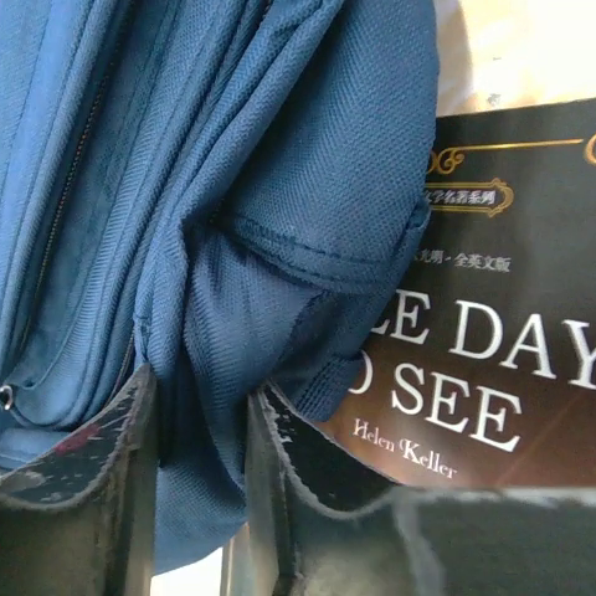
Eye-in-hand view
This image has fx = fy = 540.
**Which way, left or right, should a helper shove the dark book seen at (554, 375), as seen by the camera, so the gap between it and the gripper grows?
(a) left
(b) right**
b

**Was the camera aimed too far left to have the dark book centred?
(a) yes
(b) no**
a

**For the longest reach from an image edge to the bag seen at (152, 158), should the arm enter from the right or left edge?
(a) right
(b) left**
a

